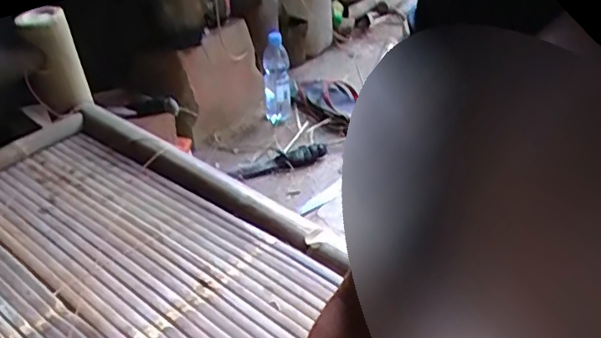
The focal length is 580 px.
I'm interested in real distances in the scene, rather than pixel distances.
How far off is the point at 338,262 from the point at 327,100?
973 millimetres

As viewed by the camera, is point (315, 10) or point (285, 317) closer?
point (285, 317)

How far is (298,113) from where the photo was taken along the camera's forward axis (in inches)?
62.88

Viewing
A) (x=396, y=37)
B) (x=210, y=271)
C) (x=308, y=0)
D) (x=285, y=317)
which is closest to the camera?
(x=285, y=317)

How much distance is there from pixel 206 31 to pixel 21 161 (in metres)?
0.735

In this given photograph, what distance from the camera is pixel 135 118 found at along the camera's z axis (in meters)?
1.229

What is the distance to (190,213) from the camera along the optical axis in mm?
764

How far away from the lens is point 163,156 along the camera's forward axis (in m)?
0.869

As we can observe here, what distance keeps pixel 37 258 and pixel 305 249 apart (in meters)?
0.323

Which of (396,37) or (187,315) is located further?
(396,37)

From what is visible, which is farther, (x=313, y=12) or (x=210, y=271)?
(x=313, y=12)

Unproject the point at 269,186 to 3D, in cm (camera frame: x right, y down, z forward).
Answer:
(-7.1, 4.2, 135.2)

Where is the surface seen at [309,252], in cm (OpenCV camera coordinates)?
(1.1, 10.1, 71.1)

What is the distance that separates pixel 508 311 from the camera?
428 millimetres

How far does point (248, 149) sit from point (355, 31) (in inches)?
31.57

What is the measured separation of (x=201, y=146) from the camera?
145.2 centimetres

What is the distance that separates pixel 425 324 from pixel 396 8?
194.3 cm

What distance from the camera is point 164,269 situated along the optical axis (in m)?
0.689

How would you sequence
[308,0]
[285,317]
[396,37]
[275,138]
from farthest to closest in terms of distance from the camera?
[396,37], [308,0], [275,138], [285,317]

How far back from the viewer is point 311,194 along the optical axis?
4.333 ft

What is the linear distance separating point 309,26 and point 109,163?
3.620 ft

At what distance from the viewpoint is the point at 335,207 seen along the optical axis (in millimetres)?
1288

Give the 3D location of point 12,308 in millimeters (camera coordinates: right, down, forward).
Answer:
(-321, 155, 651)
